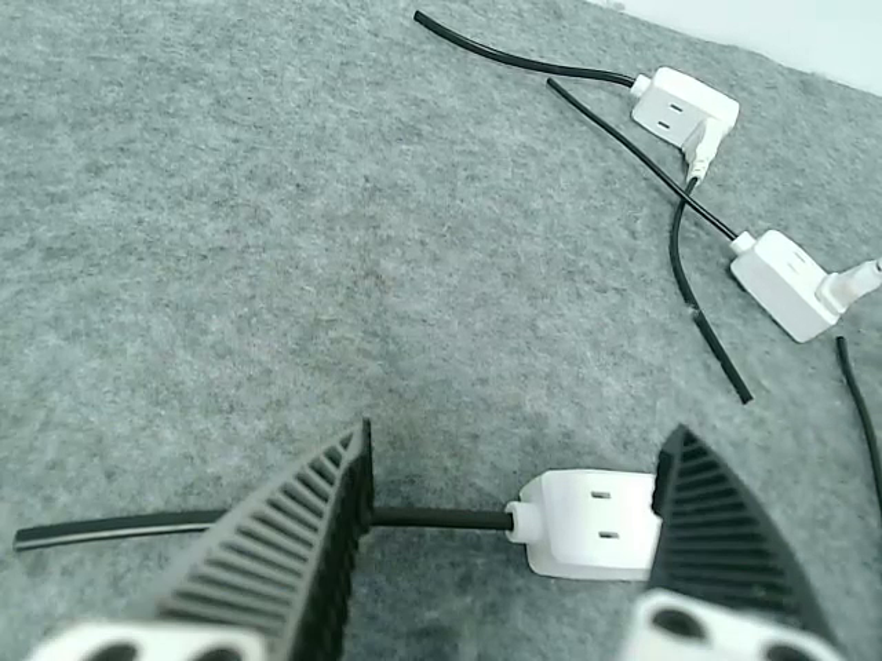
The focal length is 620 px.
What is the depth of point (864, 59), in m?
0.46
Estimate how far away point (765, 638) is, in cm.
7.4
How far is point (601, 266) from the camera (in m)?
0.27
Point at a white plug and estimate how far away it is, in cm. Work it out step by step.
Pixel: (586, 523)
Edge pixels: (581, 579), (584, 470)
Apparent span = sqrt((584 - 581)^2 + (579 - 470)^2) = 109 px
True span ≈ 3.1 cm
Distance from the camera = focal length * true span / apparent span = 620 * 3.1 / 109 = 17.6 cm
